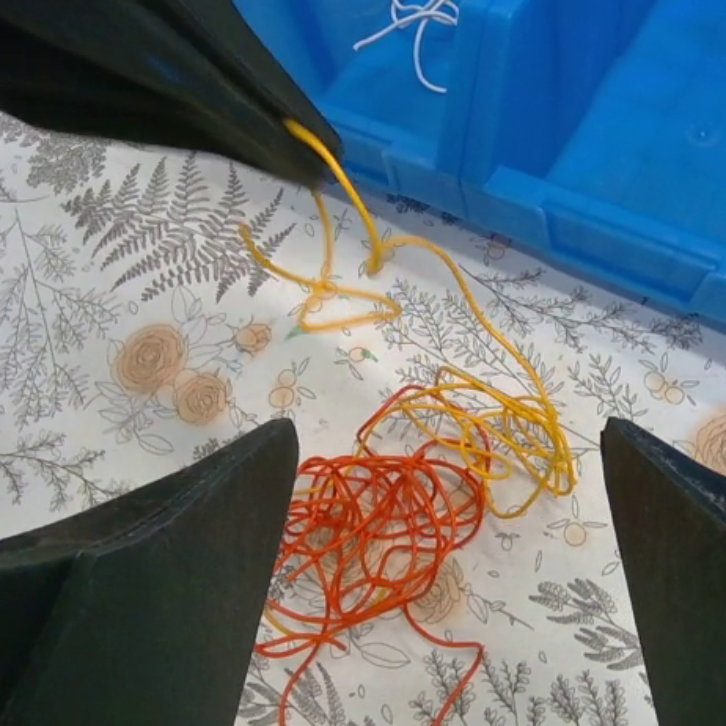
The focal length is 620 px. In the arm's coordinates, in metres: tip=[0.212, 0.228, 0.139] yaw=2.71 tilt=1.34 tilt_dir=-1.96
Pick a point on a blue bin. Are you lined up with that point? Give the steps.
Blue bin: pixel (701, 140)
Where the gripper would land if it went straight down: (496, 531)
Gap right in the image ≈ 0.114 m
Gap up in the image ≈ 0.197 m
Image right, in the arm's axes = (cos(yaw), sin(yaw)) = (cos(2.71), sin(2.71)) = (-0.908, 0.418)
Image up, in the arm's axes = (-sin(yaw), cos(yaw)) = (-0.418, -0.908)
Move = gap right × image right + gap up × image up = 0.114 × (-0.908, 0.418) + 0.197 × (-0.418, -0.908) = (-0.186, -0.131) m
Target = tip + move = (0.212, 0.228) + (-0.186, -0.131) = (0.026, 0.097) m
Length of the move = √((-0.186)² + (-0.131)²) = 0.228 m
Lined up (within 0.02 m)? 0.228 ≥ 0.02, so no
